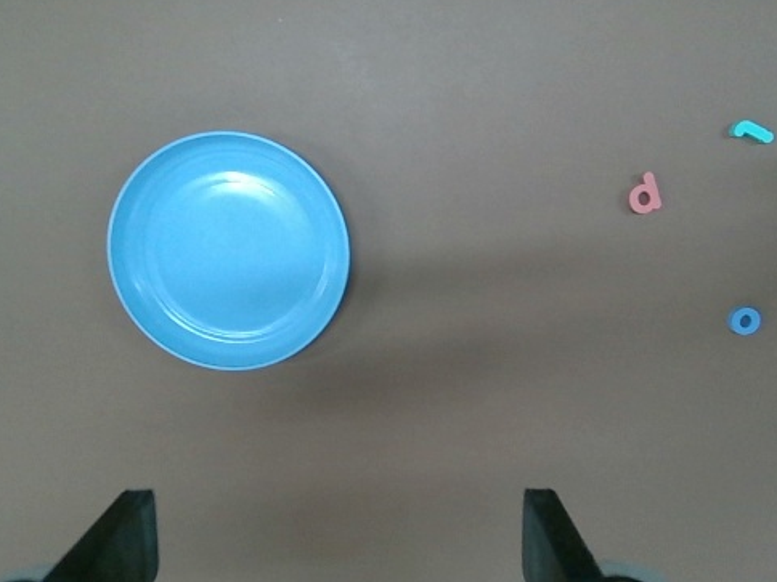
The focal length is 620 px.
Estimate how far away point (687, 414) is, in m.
0.559
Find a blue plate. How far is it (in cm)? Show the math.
Location: (227, 233)
Edges: (108, 250), (349, 250)
Size in pixels = 349 - 108 = 241 px
True size ≈ 19.7 cm
Distance from the camera = focal length · true size / size in pixels = 620 · 19.7 / 241 = 50.7 cm
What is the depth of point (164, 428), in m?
0.560
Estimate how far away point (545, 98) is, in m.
0.510
